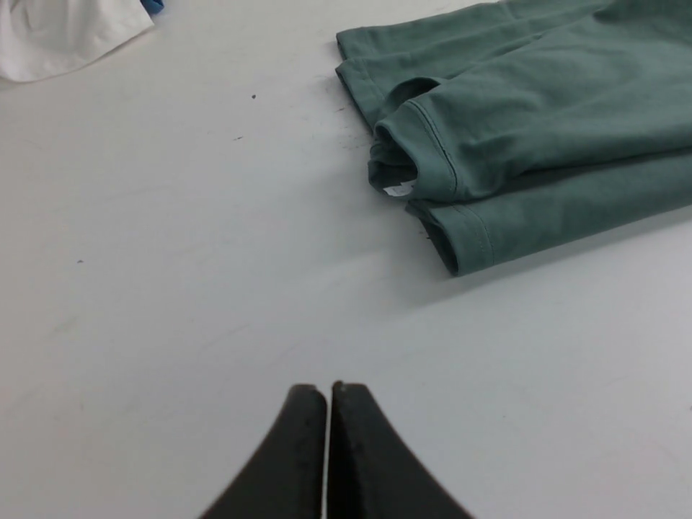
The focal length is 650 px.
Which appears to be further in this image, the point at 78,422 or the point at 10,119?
the point at 10,119

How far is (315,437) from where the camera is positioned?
0.303 ft

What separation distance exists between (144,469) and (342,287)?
14.7cm

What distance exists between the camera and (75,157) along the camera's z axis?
47.2 centimetres

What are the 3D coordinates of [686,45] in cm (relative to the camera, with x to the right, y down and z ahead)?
(23.8, -15.0, 47.2)

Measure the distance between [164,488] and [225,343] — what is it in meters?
0.084

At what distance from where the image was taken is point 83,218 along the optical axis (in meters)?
0.434

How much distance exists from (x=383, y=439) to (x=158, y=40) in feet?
1.756

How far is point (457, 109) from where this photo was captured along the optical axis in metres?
0.415

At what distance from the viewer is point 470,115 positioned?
41.3cm

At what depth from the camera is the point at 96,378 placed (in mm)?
360

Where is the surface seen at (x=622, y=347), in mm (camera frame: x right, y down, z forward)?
(146, 47, 353)

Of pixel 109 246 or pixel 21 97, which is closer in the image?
pixel 109 246

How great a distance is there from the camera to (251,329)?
14.68 inches

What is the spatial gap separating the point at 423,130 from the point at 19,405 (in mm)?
282

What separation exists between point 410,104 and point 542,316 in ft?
0.501

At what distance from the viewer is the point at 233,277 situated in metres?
0.396

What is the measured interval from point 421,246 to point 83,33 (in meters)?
0.346

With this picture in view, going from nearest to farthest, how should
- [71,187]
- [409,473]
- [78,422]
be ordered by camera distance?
[409,473] → [78,422] → [71,187]

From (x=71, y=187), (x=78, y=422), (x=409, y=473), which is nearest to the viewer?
(x=409, y=473)

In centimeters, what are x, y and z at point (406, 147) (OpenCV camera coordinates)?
(3.6, -6.7, 39.1)

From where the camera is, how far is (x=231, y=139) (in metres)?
0.471

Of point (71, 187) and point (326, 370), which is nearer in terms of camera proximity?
point (326, 370)
